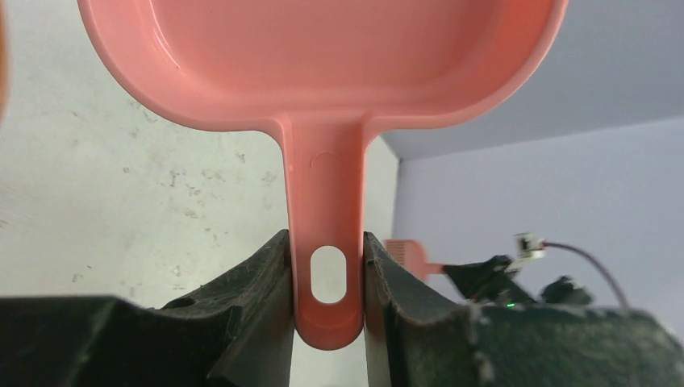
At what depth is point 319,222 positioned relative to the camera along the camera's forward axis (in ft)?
0.383

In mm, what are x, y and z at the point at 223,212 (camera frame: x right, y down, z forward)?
(-177, 22, 532)

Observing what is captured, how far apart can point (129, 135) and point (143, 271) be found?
166 mm

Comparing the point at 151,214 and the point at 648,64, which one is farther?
the point at 648,64

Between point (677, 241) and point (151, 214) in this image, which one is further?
point (677, 241)

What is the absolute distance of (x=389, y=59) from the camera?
0.411ft

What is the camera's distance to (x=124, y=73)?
0.105 metres

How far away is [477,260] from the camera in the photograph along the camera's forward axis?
0.929 metres

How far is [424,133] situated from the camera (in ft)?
3.426

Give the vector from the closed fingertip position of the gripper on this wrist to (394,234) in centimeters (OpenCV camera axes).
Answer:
(17.4, 9.7, 94.5)

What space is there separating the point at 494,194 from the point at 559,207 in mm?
162

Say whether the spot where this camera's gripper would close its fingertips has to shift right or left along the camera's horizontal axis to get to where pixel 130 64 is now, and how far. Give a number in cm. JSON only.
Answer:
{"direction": "left", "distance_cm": 6.1}

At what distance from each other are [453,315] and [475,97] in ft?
0.310

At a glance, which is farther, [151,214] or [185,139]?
[185,139]

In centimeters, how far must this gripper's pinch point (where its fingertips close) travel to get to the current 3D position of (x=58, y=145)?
36.6

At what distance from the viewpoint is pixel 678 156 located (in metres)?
0.793

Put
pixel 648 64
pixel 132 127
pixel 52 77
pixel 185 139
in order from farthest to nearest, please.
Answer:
pixel 648 64
pixel 185 139
pixel 132 127
pixel 52 77

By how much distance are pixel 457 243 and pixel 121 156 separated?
836mm

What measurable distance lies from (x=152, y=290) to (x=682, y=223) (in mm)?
1014

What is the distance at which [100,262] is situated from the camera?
0.383 meters

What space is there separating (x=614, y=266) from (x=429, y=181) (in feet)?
1.701

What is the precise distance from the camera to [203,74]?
126 mm

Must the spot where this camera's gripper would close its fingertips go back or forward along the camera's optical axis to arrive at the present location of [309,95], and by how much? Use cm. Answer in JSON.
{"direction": "back", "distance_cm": 2.5}

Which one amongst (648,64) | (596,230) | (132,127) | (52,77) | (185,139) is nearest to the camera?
(52,77)

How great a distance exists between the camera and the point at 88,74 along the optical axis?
392 millimetres

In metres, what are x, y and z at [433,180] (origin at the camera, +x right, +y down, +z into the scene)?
(0.297, -0.056, 1.110)

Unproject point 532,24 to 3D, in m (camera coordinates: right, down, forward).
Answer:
(0.060, -0.054, 0.107)
